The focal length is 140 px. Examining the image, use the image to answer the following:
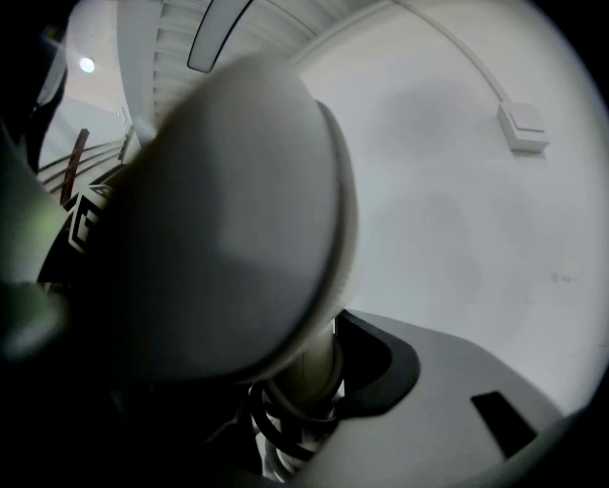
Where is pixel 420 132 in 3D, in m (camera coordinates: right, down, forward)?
(0.248, -0.235, 0.219)

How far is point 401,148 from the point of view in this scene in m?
0.252

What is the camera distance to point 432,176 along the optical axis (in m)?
0.213

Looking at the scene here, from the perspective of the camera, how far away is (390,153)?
26.8cm

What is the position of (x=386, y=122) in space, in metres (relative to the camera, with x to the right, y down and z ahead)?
(0.201, -0.296, 0.270)

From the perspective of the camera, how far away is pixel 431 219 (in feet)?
0.693

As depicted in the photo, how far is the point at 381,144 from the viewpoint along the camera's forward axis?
282 millimetres

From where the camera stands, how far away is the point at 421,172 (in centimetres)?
22.7

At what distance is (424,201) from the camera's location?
221 millimetres

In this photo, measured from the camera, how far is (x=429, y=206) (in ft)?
0.706

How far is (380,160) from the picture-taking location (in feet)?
0.925
